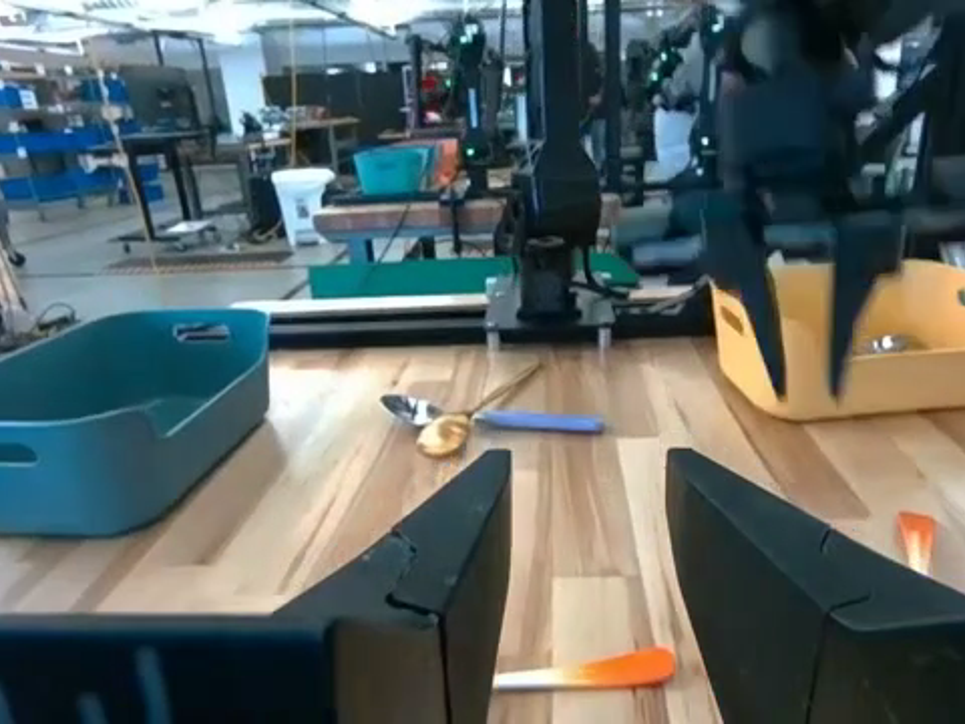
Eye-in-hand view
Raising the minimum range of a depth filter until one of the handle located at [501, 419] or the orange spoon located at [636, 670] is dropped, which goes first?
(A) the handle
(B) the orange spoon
(B) the orange spoon
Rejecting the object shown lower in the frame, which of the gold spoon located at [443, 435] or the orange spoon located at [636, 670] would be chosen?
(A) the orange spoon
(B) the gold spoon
(B) the gold spoon
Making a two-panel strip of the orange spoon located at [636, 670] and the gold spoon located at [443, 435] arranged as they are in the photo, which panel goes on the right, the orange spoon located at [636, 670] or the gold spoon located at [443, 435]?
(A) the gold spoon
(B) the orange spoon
(B) the orange spoon
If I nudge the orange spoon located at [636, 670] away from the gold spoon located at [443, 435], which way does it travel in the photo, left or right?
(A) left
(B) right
(B) right
